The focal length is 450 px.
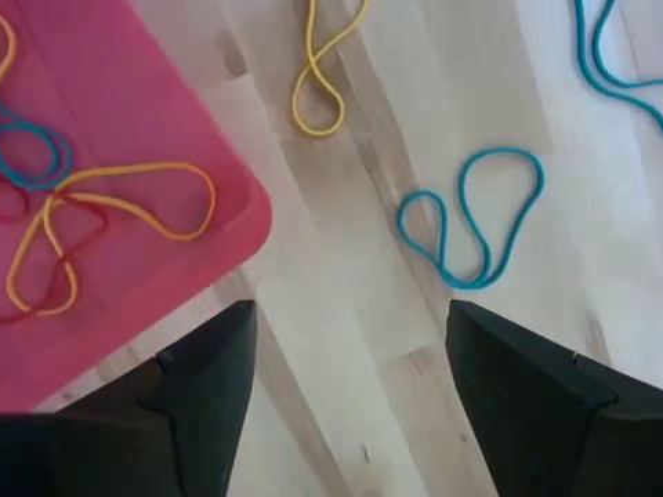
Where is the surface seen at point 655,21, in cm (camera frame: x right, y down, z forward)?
(16.3, -11.4, 22.8)

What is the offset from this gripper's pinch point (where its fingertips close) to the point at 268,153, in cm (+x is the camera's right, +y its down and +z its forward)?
(-3.9, -6.6, 11.7)

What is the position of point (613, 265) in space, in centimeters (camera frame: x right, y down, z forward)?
(16.0, 1.0, 25.8)

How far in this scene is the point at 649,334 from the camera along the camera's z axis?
271 millimetres

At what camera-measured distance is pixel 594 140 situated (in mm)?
240

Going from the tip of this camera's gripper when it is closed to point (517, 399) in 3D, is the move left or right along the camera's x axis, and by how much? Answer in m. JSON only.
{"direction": "right", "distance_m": 0.025}

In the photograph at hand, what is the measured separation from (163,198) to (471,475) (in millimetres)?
249

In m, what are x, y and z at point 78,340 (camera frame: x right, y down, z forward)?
(-0.138, 0.050, 0.239)

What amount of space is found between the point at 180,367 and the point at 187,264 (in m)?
0.17

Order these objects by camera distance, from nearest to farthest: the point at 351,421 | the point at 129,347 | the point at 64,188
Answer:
the point at 64,188 → the point at 129,347 → the point at 351,421

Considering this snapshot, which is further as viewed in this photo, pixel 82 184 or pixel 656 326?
pixel 656 326

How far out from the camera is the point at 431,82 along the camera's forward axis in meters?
0.23

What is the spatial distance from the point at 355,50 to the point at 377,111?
0.03m

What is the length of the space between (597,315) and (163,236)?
0.25m

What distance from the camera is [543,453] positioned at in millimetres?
72

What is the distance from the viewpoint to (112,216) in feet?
0.74

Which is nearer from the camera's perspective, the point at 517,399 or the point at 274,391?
the point at 517,399

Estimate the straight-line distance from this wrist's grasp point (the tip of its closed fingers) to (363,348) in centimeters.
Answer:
15.3

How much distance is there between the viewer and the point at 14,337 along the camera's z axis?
0.773 ft

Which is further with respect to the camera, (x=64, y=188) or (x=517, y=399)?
(x=64, y=188)

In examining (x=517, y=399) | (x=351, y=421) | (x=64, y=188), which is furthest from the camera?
(x=351, y=421)

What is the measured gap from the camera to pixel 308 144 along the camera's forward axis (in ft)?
0.75

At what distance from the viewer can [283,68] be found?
21.8cm

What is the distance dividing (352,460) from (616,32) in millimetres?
275

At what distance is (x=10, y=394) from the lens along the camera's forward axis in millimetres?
242

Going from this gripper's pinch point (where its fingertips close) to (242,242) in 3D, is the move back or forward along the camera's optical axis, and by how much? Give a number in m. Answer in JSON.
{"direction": "forward", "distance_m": 0.126}

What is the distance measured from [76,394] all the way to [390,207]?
0.20m
